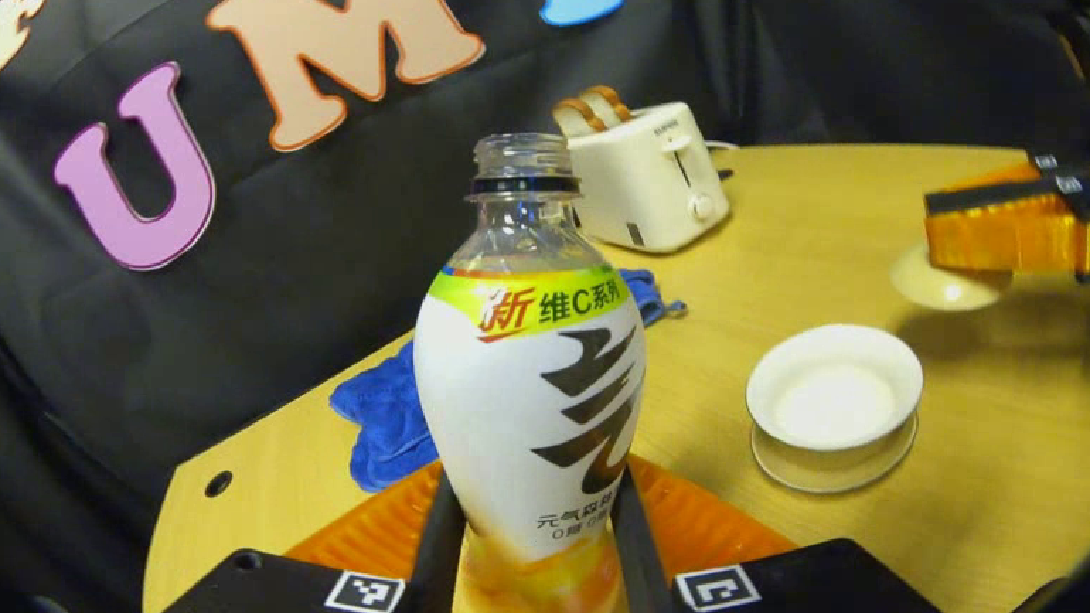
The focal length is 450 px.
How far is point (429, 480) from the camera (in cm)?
12.3
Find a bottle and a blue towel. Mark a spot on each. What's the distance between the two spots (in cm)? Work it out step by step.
Bottle: pixel (527, 350), depth ≈ 9.0 cm
Blue towel: pixel (375, 395), depth ≈ 39.6 cm
Offset in the image plane ≈ 18.9 cm
Depth offset = 39.6 - 9.0 = 30.6 cm
Total distance = √(offset in the image plane² + depth offset²) = √(18.9² + 30.6²) = 36.0 cm
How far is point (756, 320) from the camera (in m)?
0.324
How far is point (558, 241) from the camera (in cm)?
10.3
